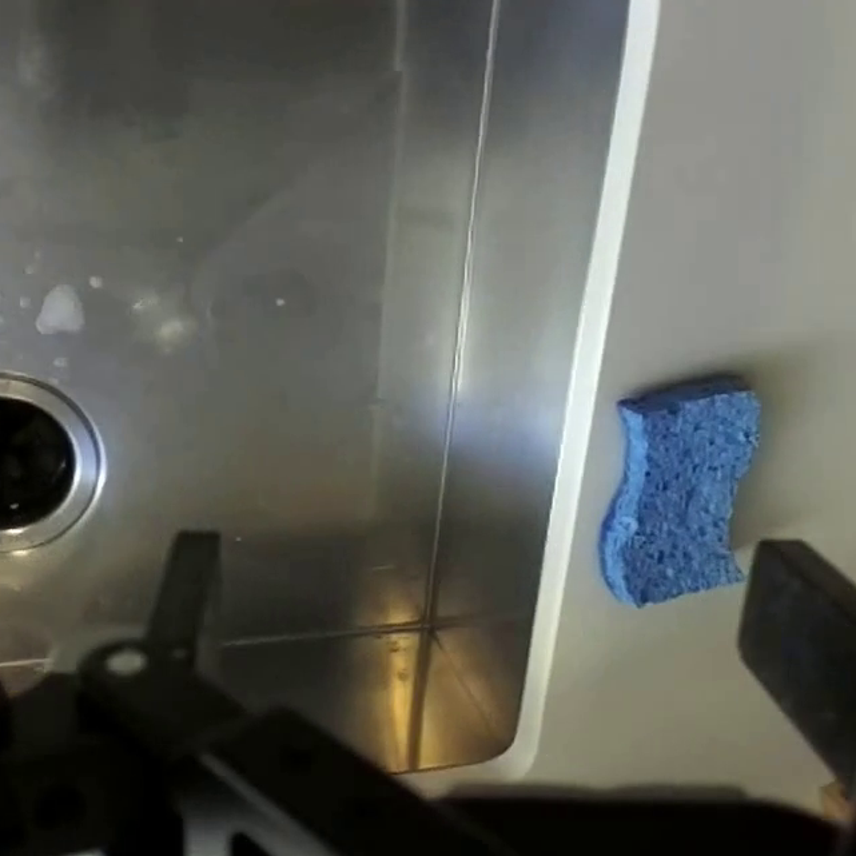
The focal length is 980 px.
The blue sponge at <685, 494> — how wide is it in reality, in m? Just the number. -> 0.058
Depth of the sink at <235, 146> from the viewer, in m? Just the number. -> 0.539
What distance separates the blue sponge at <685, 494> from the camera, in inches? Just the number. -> 17.8
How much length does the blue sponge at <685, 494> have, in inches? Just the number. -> 4.3
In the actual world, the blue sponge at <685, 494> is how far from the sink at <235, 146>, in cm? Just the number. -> 29.8
